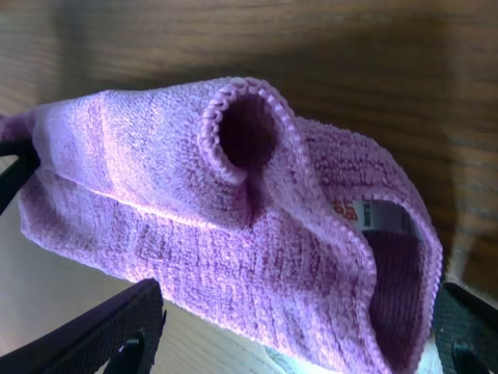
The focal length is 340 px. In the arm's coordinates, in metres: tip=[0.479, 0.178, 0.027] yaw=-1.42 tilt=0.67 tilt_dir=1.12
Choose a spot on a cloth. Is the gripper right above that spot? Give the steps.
Cloth: pixel (332, 291)
Where the gripper would land: (320, 292)
Offset right in the picture ≈ 0.003 m
Offset up in the picture ≈ 0.002 m
Picture right, in the arm's axes = (cos(yaw), sin(yaw)) = (cos(-1.42), sin(-1.42)) = (0.150, -0.989)
Picture up, in the arm's axes = (-sin(yaw), cos(yaw)) = (0.989, 0.150)
Move = offset right × picture right + offset up × picture up = 0.003 × (0.150, -0.989) + 0.002 × (0.989, 0.150) = (0.002, -0.003) m
Goal = tip + move = (0.479, 0.178) + (0.002, -0.003) = (0.481, 0.175) m
Distance to move = √(0.002² + (-0.003)²) = 0.004 m
Lined up (within 0.02 m)? 0.004 < 0.02, so yes
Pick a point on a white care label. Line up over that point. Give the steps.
White care label: pixel (374, 214)
Where the gripper would land: (320, 292)
Offset right in the picture ≈ 0.011 m
Offset up in the picture ≈ 0.025 m
Picture right, in the arm's axes = (cos(yaw), sin(yaw)) = (cos(-1.42), sin(-1.42)) = (0.150, -0.989)
Picture up, in the arm's axes = (-sin(yaw), cos(yaw)) = (0.989, 0.150)
Move = offset right × picture right + offset up × picture up = 0.011 × (0.150, -0.989) + 0.025 × (0.989, 0.150) = (0.026, -0.007) m
Goal = tip + move = (0.479, 0.178) + (0.026, -0.007) = (0.505, 0.171) m
Distance to move = √(0.026² + (-0.007)²) = 0.027 m
Lined up already (within 0.02 m)? 0.027 ≥ 0.02, so no
